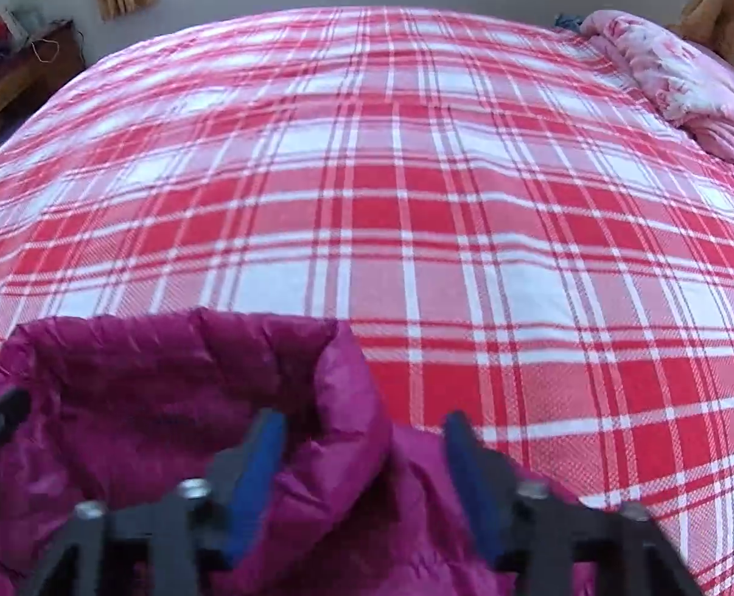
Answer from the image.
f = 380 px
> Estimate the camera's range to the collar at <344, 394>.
About 122 millimeters
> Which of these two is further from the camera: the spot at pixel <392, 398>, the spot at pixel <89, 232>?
The spot at pixel <89, 232>
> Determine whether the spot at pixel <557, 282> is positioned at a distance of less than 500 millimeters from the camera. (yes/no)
Yes
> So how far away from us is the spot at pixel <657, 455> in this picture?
About 153 millimeters
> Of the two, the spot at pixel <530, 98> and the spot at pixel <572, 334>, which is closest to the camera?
The spot at pixel <572, 334>
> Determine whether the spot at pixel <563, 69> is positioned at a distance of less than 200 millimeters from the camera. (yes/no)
No
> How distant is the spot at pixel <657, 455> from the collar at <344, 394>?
About 188 millimeters
